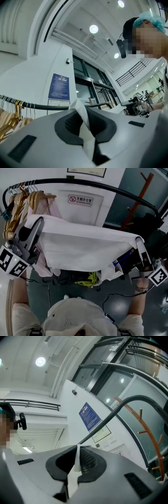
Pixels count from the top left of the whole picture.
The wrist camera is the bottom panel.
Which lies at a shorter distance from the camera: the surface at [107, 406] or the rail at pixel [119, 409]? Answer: The rail at pixel [119, 409].
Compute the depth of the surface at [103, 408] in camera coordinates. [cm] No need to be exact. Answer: Approx. 67 centimetres.
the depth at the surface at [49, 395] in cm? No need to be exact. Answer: Approx. 259 centimetres.
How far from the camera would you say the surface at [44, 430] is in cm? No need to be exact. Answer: Approx. 156 centimetres.
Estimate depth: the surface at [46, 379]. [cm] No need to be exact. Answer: Approx. 225 centimetres.
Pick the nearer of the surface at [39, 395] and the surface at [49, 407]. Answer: The surface at [49, 407].
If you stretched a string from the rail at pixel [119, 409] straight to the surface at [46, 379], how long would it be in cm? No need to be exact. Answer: Approx. 432 centimetres.
